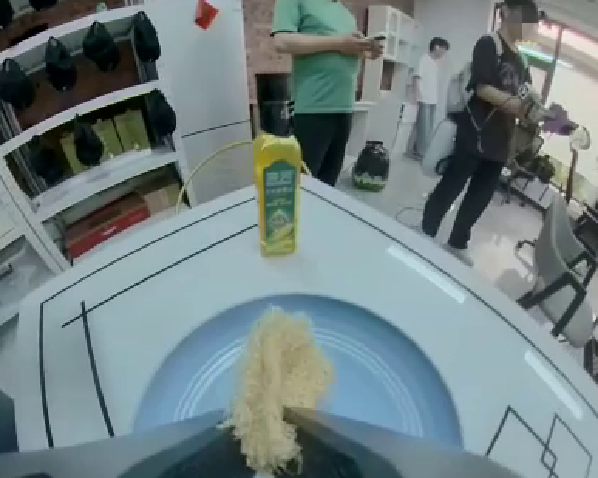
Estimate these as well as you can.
Point 365,249 lies at roughly 13 in from the camera.
The distance from the camera to the blue plate at pixel 405,364 is 7 in.
Point 283,116 has a depth from the camera of 9 in.
Between point 147,282 and point 214,361, the one lying at greater depth is point 147,282.
The scene depth at point 56,268 is 40 in.
The image puts point 146,424 at a depth of 5 in.
Straight-line distance, the blue plate at pixel 405,364 to point 365,249: 7 in.
